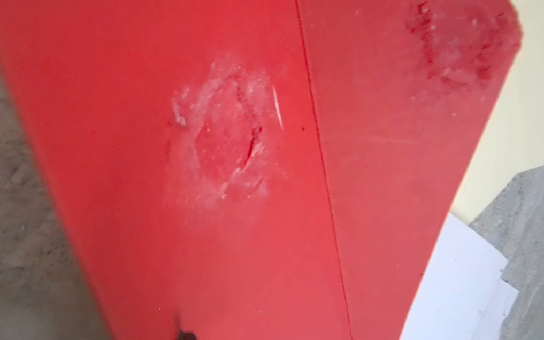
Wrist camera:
Input: Q: distance between the point at (395, 87) and the point at (344, 125) (inches)?
Output: 0.8
Input: Determine the additional camera distance of the point at (532, 292) over the point at (64, 224). (in inches)
Output: 9.8
Input: How far does the point at (395, 87) lie from the point of view of this shot (inches)?
Output: 5.1
Input: Which is the closer of the two, the point at (188, 43) or the point at (193, 313)?
Output: point at (188, 43)
Input: What's the depth to the point at (232, 94) (inches)?
Output: 3.8
Input: In three-dimensional space, how far apart are the point at (193, 313) and the point at (532, 292) (inches)?
Output: 11.6
Input: Quick one: depth of the point at (344, 125) (inches)?
Output: 4.9
